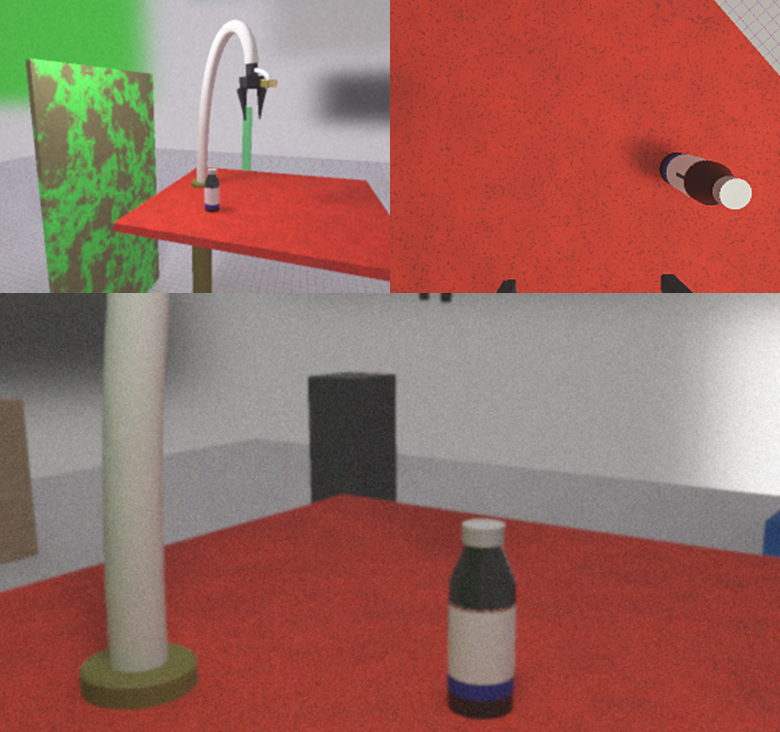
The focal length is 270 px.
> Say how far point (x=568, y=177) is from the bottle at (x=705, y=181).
18.3 cm
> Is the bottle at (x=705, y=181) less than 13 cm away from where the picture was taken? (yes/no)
no
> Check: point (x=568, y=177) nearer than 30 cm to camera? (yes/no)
no
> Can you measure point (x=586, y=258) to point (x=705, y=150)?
23.9 cm
